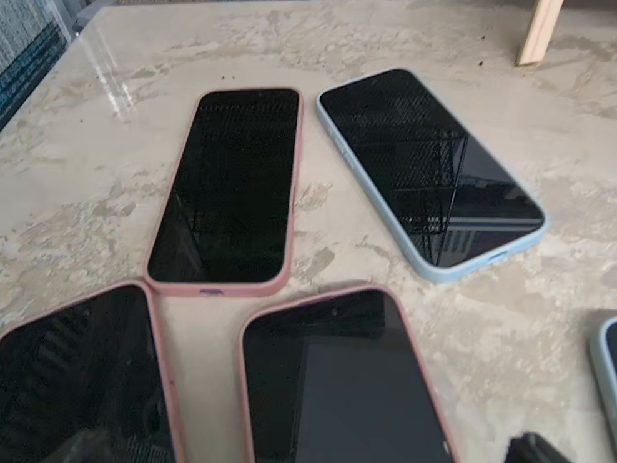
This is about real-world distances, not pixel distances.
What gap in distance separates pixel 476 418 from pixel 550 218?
0.349ft

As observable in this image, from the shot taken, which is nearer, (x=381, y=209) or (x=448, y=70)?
(x=381, y=209)

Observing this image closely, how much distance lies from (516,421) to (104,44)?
38.5 cm

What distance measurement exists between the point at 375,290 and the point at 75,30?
38.7cm

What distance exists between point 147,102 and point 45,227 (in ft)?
0.354

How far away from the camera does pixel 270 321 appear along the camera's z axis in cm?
18.0

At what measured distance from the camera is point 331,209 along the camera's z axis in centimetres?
22.5

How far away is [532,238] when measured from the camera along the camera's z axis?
202mm

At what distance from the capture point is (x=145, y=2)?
40.6 centimetres

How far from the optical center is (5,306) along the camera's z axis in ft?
0.684

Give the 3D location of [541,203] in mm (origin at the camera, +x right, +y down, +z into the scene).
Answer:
(122, -14, 217)

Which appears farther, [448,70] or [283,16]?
[283,16]

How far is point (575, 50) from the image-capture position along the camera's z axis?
0.959 ft

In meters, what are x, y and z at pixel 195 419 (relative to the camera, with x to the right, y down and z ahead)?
(-0.045, 0.069, 0.169)

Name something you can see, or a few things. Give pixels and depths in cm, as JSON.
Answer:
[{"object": "pink-cased phone", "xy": [230, 188], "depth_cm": 23.7}, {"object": "blue-cased phone", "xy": [432, 175], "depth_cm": 23.0}]

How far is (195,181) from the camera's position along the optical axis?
243mm

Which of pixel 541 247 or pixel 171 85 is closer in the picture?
pixel 541 247

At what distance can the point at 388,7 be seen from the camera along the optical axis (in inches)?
13.81
